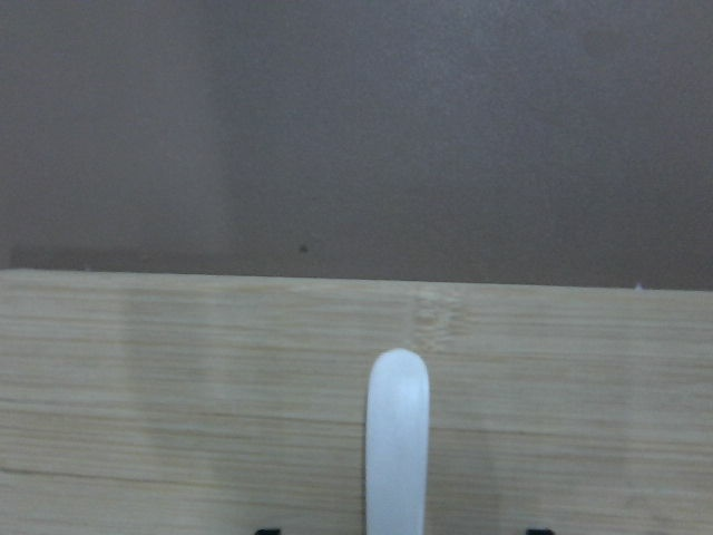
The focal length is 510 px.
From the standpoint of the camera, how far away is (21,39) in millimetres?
175

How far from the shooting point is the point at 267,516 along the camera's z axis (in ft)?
0.515

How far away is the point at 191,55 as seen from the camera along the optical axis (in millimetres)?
171

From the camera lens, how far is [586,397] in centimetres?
14.8

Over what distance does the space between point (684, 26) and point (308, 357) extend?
6.03 inches

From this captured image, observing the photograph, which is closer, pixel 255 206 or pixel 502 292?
pixel 502 292

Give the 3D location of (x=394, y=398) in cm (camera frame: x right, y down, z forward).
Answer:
(1.1, 3.8, 14.9)

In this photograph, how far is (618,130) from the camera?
160mm

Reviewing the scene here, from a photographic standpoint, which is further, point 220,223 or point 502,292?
point 220,223

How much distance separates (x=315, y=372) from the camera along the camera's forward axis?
0.154m

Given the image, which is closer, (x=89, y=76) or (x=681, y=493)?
(x=681, y=493)

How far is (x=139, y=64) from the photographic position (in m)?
0.172

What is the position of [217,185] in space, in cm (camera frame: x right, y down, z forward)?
(-4.7, -2.7, 17.2)

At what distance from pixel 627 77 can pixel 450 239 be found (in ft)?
0.241

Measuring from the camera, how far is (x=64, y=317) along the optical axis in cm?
16.1

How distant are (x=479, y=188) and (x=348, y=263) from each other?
4.8 cm

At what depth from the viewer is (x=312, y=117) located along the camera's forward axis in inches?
6.62

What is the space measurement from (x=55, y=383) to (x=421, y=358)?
115 mm

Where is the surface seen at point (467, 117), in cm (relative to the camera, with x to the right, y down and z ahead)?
(3.5, -4.7, 16.4)

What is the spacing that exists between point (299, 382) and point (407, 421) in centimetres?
3.4
